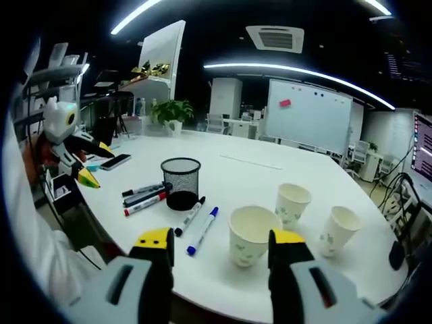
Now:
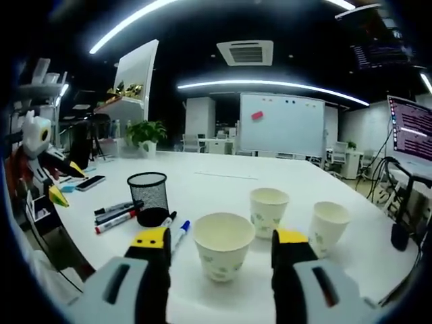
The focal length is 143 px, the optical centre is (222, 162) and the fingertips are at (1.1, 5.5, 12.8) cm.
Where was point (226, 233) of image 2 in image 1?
[255, 224]
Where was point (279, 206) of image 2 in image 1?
[302, 204]
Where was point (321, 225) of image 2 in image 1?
[334, 228]
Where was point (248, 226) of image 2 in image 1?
[276, 219]
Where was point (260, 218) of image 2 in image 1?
[284, 211]
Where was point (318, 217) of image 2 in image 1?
[333, 220]
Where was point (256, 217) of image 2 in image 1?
[280, 210]
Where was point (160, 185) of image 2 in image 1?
[194, 173]
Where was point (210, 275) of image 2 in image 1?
[237, 261]
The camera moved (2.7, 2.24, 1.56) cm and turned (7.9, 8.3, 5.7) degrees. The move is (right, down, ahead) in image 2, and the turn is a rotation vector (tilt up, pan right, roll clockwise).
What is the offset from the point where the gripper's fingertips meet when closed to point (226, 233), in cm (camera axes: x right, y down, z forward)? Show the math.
In image 1: (255, 224)
Lens distortion: too large to triangulate
Estimated depth ≈ 17.6 cm
Right of the camera ≈ 0.6 cm
Down from the camera ≈ 9.7 cm
Offset = (right, down, depth) - fingertips = (0.6, 9.7, 17.6) - (1.1, 5.5, 12.8) = (-0.5, 4.2, 4.8) cm
Is that point where the fingertips would close? no
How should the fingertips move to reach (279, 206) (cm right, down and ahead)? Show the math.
In image 1: (302, 204)
Lens distortion: too large to triangulate
Estimated depth ≈ 20.7 cm
Right of the camera ≈ 9.2 cm
Down from the camera ≈ 7.0 cm
Offset = (right, down, depth) - fingertips = (9.2, 7.0, 20.7) - (1.1, 5.5, 12.8) = (8.1, 1.5, 7.9) cm
Is that point where the fingertips would close? no
